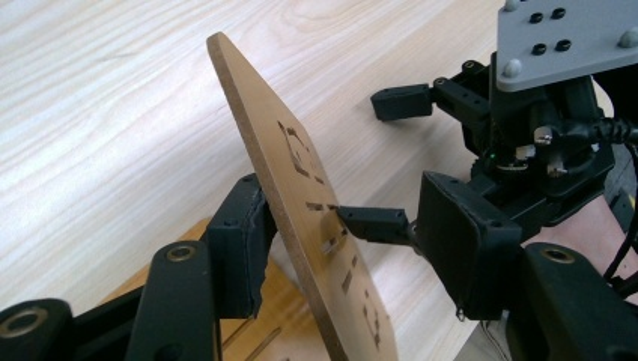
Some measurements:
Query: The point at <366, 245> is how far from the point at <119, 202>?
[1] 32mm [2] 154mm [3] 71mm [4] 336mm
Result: 2
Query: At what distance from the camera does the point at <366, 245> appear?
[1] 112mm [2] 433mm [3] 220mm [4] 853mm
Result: 3
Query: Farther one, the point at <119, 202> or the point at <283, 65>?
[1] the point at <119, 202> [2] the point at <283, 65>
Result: 2
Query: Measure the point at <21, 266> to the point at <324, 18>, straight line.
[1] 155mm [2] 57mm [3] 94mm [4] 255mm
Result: 4
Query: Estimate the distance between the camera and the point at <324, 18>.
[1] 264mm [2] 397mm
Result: 1
